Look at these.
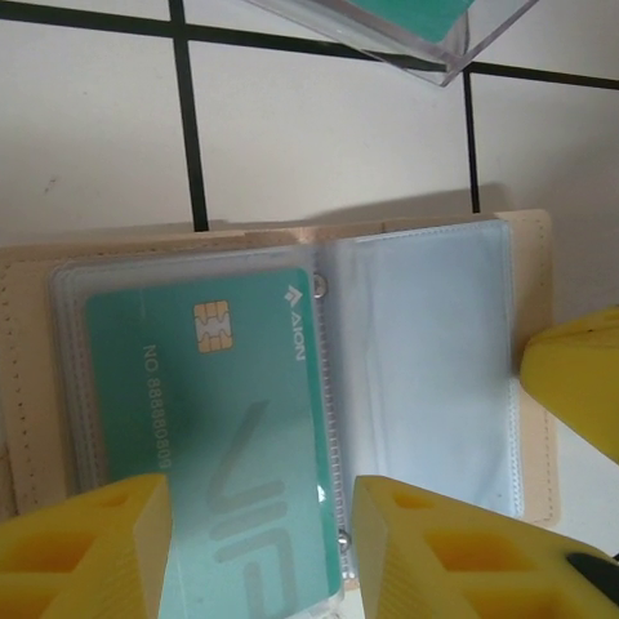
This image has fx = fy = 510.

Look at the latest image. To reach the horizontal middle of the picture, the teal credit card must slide right.
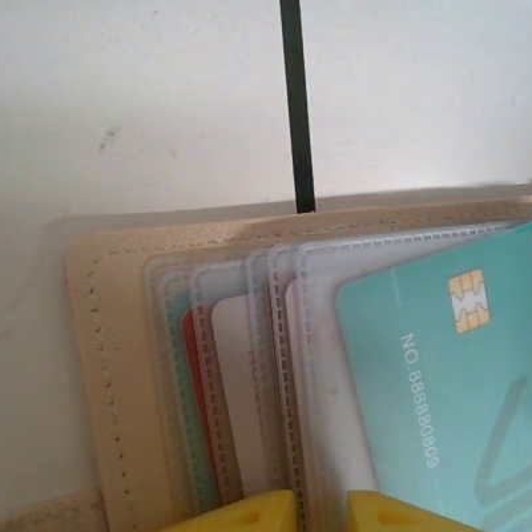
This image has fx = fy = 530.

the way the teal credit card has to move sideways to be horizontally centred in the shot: left.
